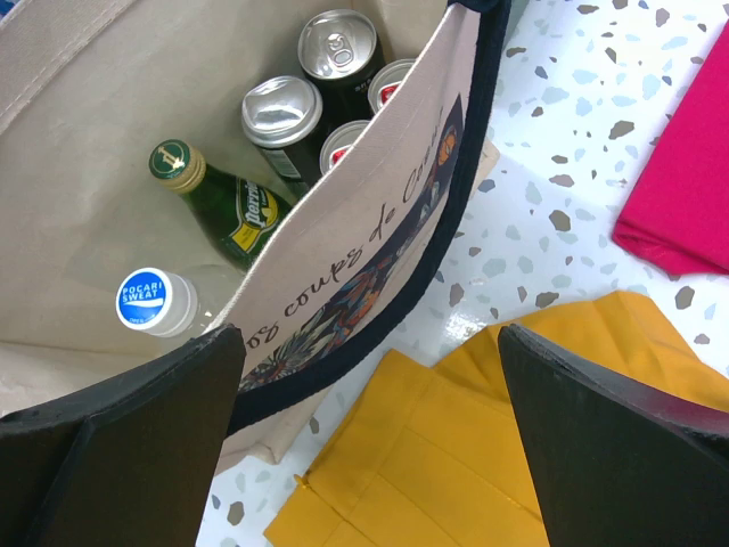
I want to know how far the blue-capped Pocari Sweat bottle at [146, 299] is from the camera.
8.0 in or so.
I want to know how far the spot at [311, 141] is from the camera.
11.5 in or so.
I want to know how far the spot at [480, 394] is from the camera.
12.9 in or so.
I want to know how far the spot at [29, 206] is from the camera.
9.0 in or so.
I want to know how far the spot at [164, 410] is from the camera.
3.7 in or so.
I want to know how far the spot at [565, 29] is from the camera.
16.9 in or so.
